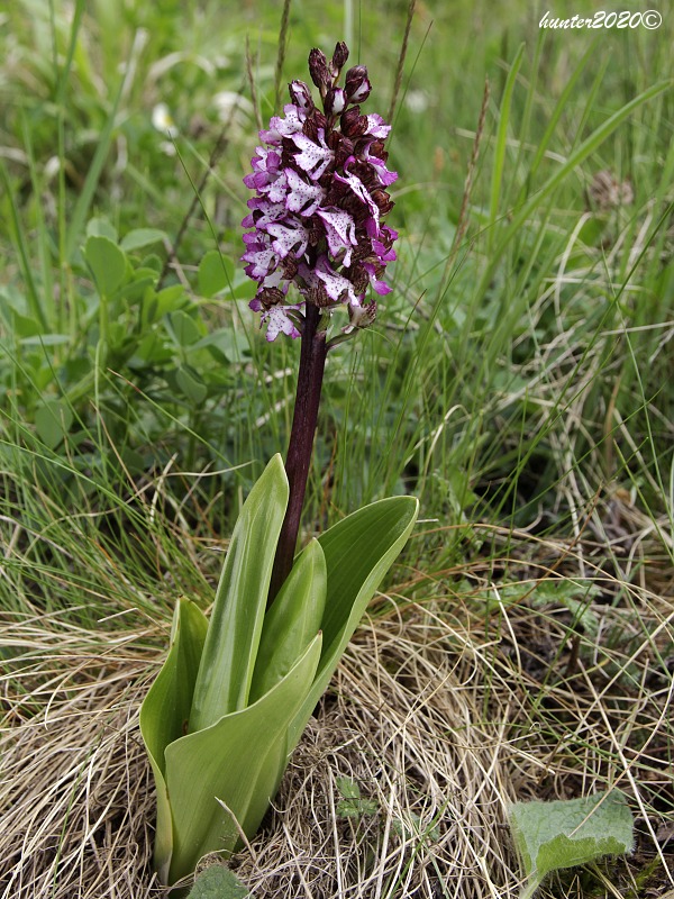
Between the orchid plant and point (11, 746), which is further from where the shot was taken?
Point (11, 746) lies farther out.
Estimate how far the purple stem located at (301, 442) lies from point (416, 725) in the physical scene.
Approximately 145 millimetres.
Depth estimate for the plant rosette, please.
483 millimetres, roughly.
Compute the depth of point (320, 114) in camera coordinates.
Somewhere near 441 millimetres.
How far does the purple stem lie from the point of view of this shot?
About 476 millimetres.
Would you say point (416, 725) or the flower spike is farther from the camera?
Farther: point (416, 725)
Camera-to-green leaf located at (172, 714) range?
Its depth is about 484 millimetres.
